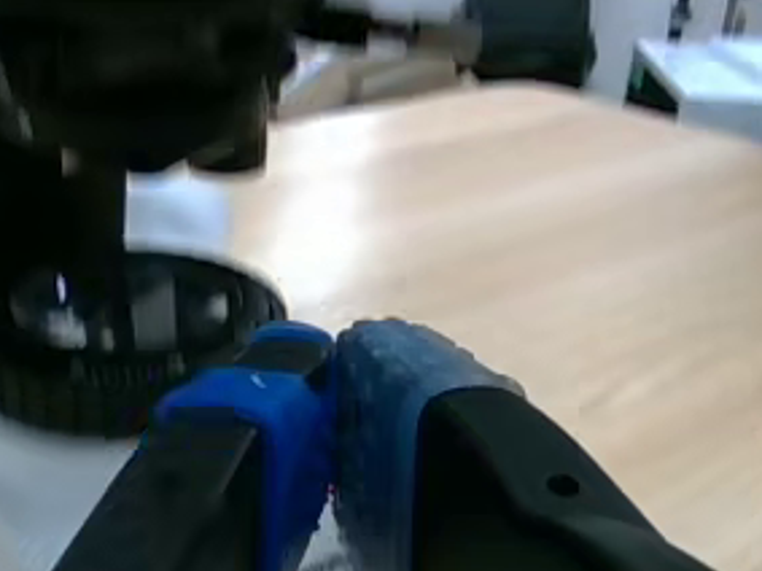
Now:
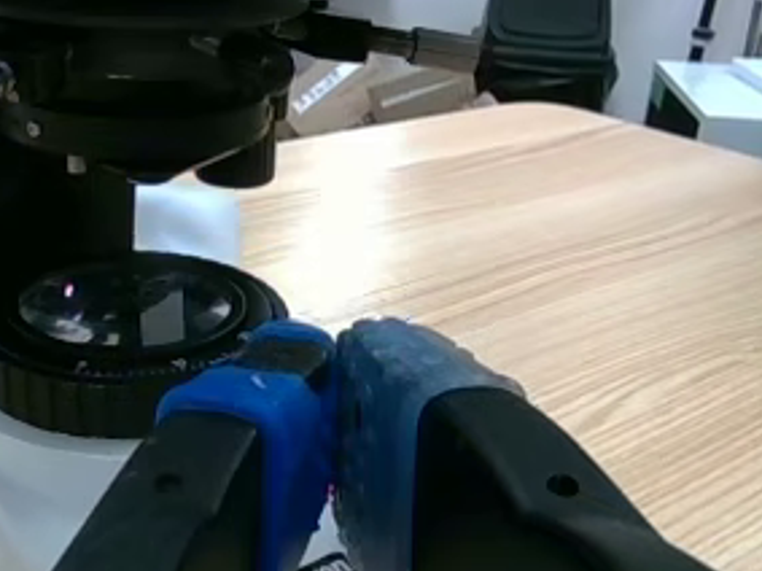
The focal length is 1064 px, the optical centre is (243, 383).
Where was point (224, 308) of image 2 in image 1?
[221, 307]
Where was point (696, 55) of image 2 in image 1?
[674, 35]
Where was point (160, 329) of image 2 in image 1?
[151, 325]
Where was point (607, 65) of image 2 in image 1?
[586, 46]
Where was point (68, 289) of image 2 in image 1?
[59, 286]
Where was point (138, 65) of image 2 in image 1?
[131, 58]
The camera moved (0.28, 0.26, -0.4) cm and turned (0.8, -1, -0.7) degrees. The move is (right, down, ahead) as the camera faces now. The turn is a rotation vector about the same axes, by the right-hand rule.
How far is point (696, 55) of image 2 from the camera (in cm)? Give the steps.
In image 1: (674, 35)
Lens distortion: small
Corrected for the turn = (674, 35) rotated by (-0.8, 1, 0.7) degrees = (698, 54)
Parallax in x = 698 − 696 = 2 px, too small to triangulate
Depth by eye ≈ 251.0 cm
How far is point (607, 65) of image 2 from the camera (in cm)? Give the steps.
In image 1: (586, 46)
Lens distortion: small
Corrected for the turn = (586, 46) rotated by (-0.8, 1, 0.7) degrees = (609, 65)
Parallax in x = 609 − 607 = 2 px, too small to triangulate
Depth by eye ≈ 219.6 cm
